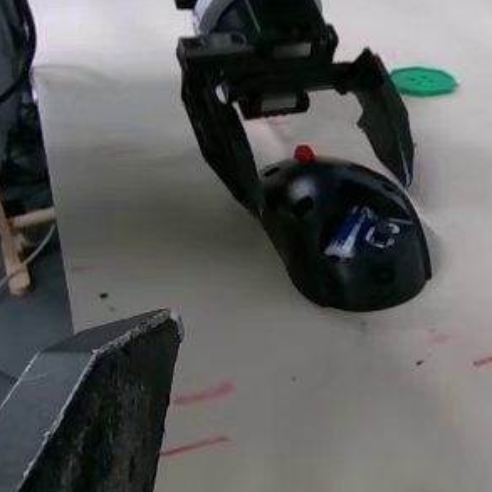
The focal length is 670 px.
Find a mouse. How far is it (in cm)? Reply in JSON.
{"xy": [341, 225], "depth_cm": 27.0}
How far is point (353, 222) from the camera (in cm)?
26.9
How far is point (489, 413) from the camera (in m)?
0.230
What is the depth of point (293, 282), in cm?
28.9
